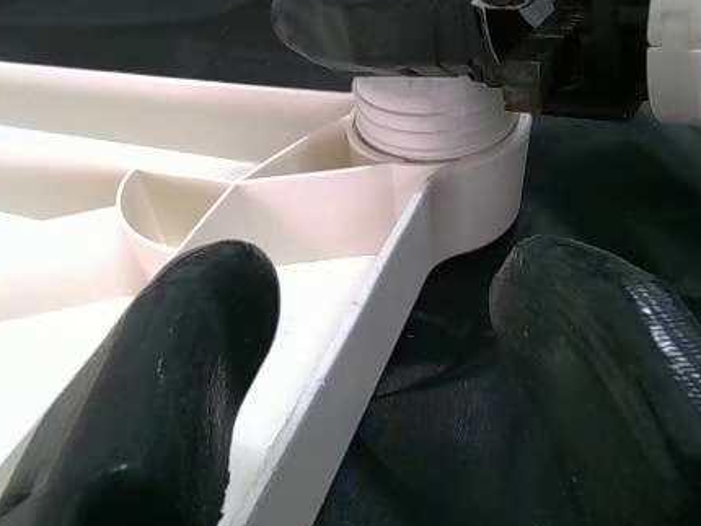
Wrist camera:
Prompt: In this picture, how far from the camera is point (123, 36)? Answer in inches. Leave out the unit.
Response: 13.3

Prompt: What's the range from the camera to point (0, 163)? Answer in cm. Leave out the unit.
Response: 22.8

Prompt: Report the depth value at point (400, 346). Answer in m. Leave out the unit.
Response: 0.178

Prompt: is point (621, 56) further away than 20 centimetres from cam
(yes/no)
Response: no

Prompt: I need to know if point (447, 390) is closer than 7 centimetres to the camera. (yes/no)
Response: no

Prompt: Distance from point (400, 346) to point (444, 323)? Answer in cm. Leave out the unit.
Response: 1.4

